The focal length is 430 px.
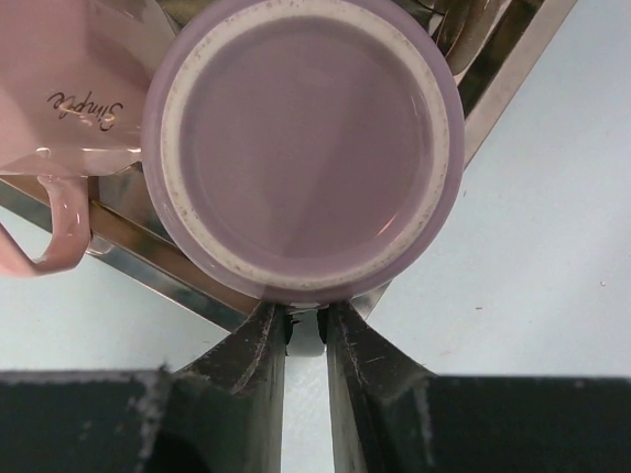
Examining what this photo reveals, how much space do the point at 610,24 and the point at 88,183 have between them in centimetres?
23.1

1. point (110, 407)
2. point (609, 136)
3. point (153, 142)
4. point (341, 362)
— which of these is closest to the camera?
point (110, 407)

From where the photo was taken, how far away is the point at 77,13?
0.10 metres

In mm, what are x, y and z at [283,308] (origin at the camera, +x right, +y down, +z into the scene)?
(-9, 21, 124)

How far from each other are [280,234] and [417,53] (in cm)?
5.8

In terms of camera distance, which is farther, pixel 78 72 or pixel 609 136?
pixel 609 136

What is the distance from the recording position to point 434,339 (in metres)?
0.21

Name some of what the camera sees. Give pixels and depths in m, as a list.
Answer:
- lilac mug [304, 146]: 0.113 m
- metal tray [151, 263]: 0.185 m
- pink mug [41, 81]: 0.096 m

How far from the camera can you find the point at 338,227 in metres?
0.12

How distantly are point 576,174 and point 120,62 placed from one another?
0.19 metres

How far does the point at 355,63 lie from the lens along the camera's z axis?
0.11 metres

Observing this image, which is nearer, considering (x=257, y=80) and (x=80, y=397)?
(x=80, y=397)

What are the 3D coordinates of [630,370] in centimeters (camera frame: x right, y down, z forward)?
(15.8, 6.7, 21.4)

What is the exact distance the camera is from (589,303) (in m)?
0.21

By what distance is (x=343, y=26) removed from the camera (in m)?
0.11

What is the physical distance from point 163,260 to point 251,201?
92 millimetres

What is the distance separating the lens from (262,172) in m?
0.11

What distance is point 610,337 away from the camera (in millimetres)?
210
